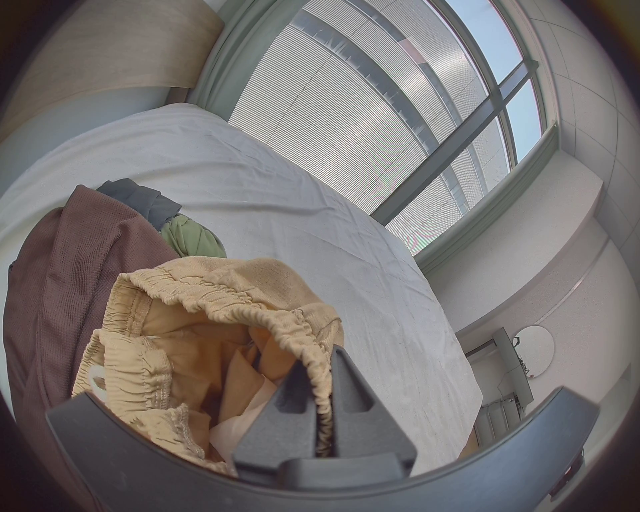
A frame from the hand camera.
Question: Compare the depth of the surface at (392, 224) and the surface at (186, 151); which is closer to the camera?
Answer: The surface at (186, 151) sits closer.

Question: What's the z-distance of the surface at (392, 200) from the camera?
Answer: It's about 136 cm away.

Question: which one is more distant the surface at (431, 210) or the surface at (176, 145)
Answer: Probably the surface at (431, 210).

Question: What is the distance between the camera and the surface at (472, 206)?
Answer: Roughly 142 cm.

